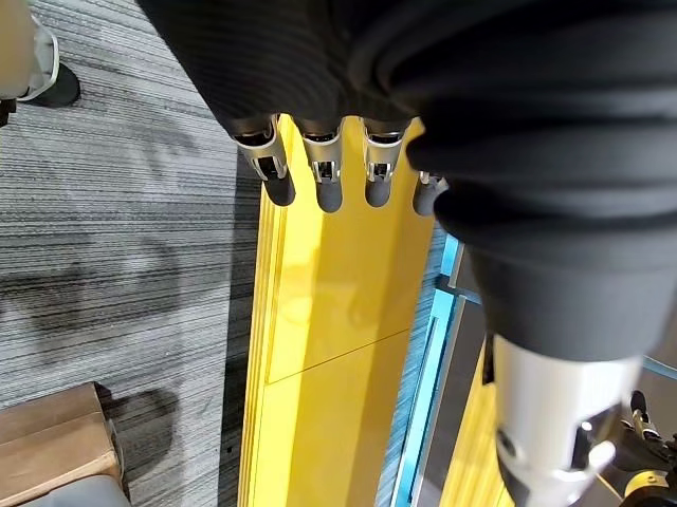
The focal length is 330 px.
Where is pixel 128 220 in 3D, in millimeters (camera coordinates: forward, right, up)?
(508, -332, 80)

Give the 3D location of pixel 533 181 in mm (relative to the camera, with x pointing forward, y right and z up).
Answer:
(47, 27, 13)

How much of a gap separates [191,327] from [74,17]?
0.480 meters

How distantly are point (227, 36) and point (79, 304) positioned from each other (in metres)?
0.576

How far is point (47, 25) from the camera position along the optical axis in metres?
0.398

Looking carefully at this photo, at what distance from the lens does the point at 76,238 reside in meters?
0.471

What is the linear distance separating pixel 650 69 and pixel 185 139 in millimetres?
604

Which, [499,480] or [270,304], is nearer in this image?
[499,480]

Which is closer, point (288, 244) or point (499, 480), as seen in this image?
point (499, 480)

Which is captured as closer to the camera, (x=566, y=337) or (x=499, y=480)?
(x=566, y=337)

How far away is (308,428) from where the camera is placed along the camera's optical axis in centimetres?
60.2

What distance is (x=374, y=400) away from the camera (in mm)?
735

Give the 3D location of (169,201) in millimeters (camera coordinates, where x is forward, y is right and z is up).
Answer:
(540, -286, 116)

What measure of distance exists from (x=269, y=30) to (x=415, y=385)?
1.234 m

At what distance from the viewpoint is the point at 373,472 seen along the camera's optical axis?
2.729 feet

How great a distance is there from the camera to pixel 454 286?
106.1 cm

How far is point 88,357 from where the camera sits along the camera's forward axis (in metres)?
0.519

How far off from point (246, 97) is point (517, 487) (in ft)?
0.363

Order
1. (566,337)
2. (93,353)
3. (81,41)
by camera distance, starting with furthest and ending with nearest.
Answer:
(93,353) → (81,41) → (566,337)

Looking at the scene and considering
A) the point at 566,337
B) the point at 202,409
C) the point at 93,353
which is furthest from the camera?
the point at 202,409

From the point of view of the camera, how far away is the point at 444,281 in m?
1.089

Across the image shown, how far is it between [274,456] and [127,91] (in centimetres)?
60.6

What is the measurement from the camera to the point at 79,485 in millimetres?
385
